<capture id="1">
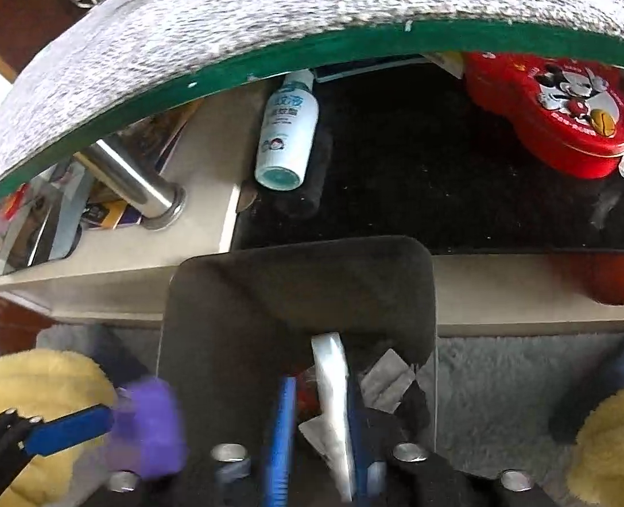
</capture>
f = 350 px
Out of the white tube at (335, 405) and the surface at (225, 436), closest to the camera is the white tube at (335, 405).
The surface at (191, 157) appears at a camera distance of 33.3 centimeters.
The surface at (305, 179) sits 28.2 centimeters from the camera.
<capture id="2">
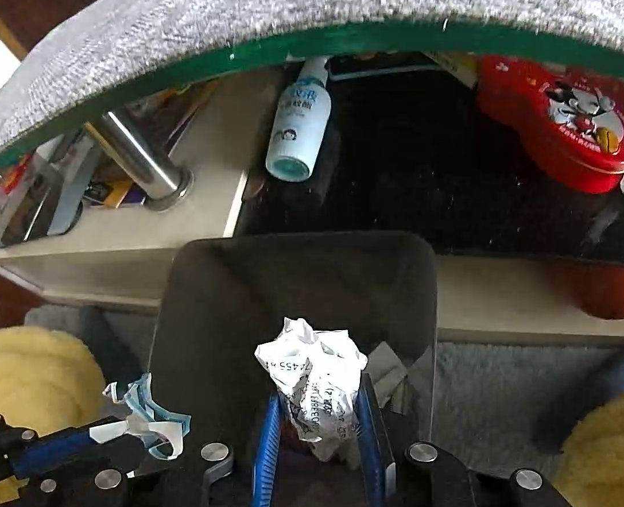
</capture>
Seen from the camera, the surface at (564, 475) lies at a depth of 20.8 centimeters.
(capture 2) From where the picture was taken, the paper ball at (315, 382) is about 9.6 centimeters away.
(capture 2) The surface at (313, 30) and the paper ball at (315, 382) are 10.1 centimeters apart.
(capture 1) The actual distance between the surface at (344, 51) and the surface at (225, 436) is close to 21.2 centimeters.
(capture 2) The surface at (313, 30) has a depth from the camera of 8.6 centimeters.
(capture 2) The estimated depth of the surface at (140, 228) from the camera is 29.7 centimeters.
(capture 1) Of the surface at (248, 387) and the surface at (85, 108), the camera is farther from the surface at (248, 387).
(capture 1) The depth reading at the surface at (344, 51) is 8.3 centimeters.
